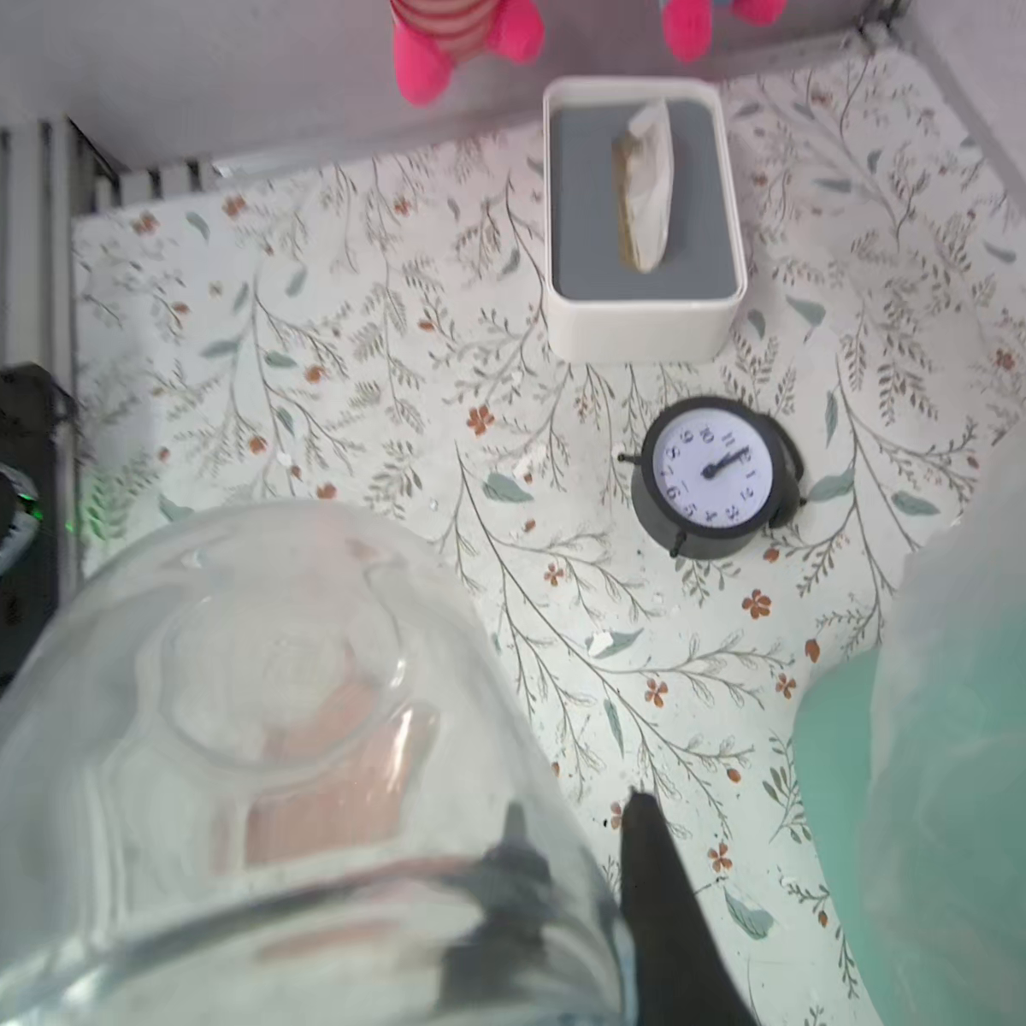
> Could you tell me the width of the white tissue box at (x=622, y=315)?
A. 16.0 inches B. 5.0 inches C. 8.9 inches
B. 5.0 inches
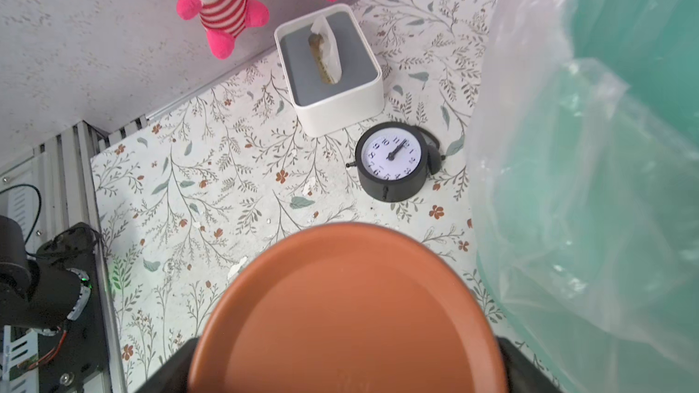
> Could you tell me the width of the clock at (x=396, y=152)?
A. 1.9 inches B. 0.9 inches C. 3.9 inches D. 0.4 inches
C. 3.9 inches
